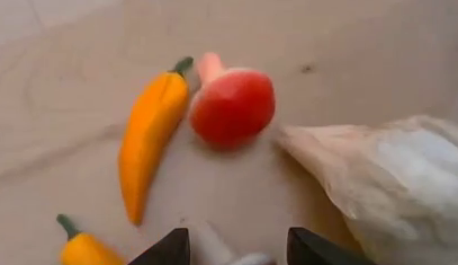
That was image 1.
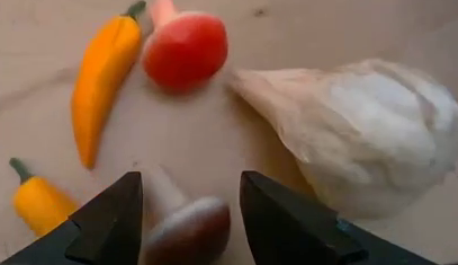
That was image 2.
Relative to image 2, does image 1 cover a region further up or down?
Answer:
up
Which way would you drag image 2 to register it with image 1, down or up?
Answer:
down
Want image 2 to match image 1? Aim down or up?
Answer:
up
